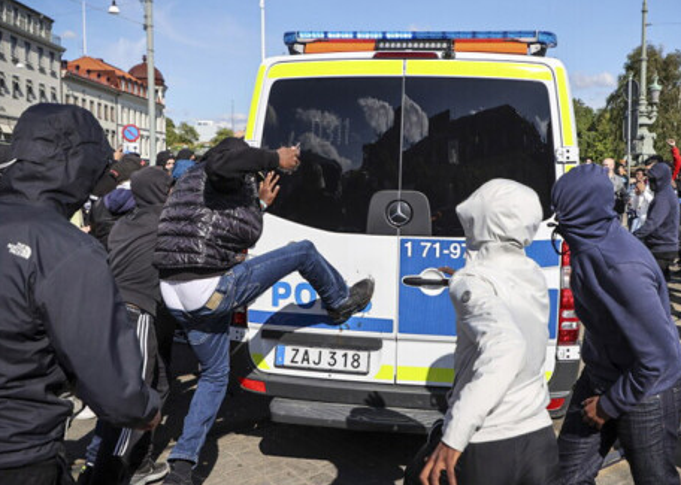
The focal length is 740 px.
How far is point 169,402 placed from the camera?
598cm

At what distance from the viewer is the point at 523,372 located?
2.37 meters

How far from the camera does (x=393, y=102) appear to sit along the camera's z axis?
13.9 feet

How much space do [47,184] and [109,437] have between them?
187 cm

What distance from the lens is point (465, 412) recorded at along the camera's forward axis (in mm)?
2276

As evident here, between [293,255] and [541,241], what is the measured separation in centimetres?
140

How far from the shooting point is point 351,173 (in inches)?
168

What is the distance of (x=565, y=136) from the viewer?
4161 mm

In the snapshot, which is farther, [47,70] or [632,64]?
[47,70]

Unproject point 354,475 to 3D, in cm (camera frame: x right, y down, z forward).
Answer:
(9, 141, 451)

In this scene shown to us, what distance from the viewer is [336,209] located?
14.1ft

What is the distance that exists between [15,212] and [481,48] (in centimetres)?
319

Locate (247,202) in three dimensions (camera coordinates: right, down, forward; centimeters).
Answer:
(-47, -21, 382)

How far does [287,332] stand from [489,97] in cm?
179

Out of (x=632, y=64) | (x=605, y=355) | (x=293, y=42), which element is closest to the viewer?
(x=605, y=355)

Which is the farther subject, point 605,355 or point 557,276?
point 557,276

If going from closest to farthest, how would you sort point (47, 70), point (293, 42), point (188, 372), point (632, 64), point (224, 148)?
point (224, 148) → point (293, 42) → point (188, 372) → point (632, 64) → point (47, 70)

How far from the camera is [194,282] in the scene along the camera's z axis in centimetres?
368

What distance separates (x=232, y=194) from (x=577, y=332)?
2048 millimetres

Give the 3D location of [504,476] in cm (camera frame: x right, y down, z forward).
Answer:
(52, 75, 235)

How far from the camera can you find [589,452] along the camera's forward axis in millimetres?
2994

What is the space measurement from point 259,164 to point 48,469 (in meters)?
1.85

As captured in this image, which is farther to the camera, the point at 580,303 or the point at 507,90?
the point at 507,90
